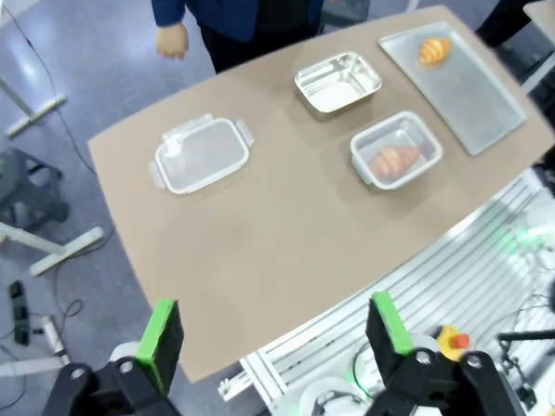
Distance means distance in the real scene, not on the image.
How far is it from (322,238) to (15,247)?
1.808 m

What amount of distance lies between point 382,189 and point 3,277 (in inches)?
78.77

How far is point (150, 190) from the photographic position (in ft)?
2.239

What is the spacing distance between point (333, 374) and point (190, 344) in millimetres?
340

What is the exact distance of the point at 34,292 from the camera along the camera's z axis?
1.440 meters

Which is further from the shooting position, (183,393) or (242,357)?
(183,393)

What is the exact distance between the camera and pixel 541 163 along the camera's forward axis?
5.770 ft

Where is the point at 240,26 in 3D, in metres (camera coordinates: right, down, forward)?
(-0.094, -0.462, 0.769)

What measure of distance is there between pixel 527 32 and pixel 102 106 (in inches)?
140.22

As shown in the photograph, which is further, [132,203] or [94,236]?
[94,236]

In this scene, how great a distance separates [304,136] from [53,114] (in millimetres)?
1857

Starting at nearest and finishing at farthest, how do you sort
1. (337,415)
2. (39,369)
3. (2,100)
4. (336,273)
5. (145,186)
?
(337,415), (336,273), (145,186), (39,369), (2,100)

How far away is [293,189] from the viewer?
693 millimetres

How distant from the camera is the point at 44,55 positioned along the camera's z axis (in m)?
1.929

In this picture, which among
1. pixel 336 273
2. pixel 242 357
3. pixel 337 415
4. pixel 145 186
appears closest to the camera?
pixel 337 415

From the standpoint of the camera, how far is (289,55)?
80.7 centimetres

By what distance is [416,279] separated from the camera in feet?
2.560

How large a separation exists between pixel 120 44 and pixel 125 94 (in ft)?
1.593

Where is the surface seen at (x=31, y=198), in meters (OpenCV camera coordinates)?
(-1.141, -0.048, 1.272)

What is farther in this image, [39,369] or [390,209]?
[39,369]

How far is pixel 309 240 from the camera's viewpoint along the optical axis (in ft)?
2.174

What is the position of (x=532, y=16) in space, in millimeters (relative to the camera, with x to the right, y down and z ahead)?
(1320, -997, 1170)

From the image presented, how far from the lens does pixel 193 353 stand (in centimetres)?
58.7
